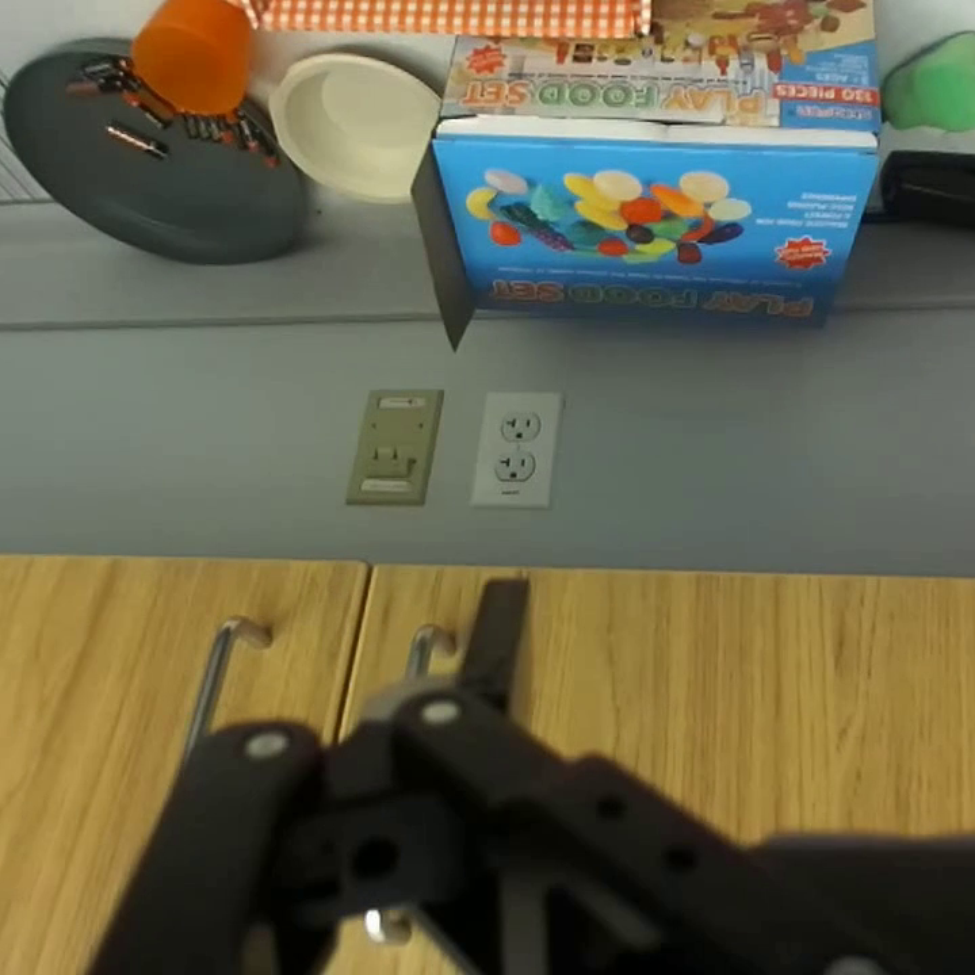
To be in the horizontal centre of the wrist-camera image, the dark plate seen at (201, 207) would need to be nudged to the right.
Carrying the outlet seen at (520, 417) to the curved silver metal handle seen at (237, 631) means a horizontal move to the left in the frame.
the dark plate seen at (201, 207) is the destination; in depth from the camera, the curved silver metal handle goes farther
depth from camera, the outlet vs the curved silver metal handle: farther
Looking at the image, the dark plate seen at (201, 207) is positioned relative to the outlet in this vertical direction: up.
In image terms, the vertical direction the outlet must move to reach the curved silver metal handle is down.
